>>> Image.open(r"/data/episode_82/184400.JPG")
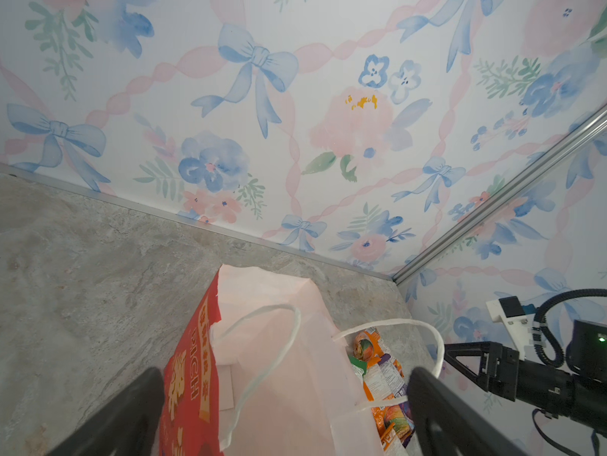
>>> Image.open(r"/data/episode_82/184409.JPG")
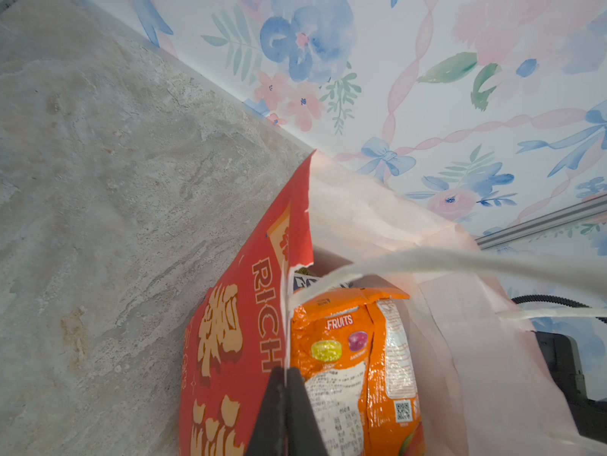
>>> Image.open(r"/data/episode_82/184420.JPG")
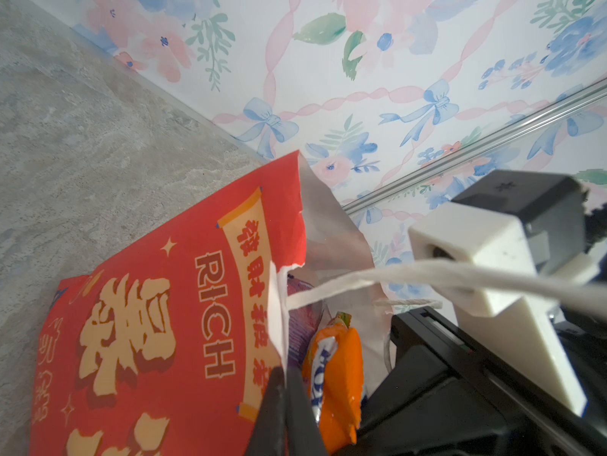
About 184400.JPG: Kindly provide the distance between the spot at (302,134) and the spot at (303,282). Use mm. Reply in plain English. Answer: ~375 mm
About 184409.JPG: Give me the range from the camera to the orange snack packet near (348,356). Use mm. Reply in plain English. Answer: It's about 167 mm away.
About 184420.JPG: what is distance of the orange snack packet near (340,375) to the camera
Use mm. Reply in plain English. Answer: About 116 mm from the camera.
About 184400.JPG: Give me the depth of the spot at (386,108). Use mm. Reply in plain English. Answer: About 579 mm from the camera.
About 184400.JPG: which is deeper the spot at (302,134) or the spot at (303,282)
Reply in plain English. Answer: The spot at (302,134), by depth.
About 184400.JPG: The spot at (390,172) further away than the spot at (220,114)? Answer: Yes.
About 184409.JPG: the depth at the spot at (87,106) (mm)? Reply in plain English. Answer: The depth is 309 mm.
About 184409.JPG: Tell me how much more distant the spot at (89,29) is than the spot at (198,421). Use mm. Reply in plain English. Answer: My estimate is 196 mm.
